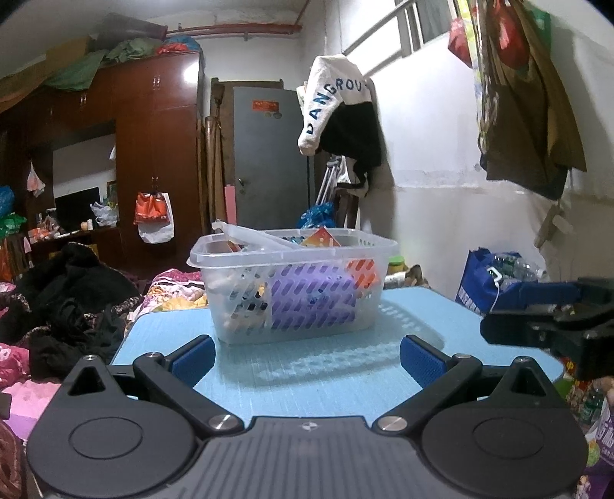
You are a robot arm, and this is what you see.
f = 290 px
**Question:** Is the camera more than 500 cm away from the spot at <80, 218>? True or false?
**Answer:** False.

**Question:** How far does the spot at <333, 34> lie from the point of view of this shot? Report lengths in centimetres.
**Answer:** 171.7 cm.

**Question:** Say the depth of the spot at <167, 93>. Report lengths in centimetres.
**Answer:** 193.7 cm.

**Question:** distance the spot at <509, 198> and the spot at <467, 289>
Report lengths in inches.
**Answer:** 13.2 in.

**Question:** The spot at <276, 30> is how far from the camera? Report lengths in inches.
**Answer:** 92.0 in.

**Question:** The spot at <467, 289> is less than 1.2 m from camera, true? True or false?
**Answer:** True.

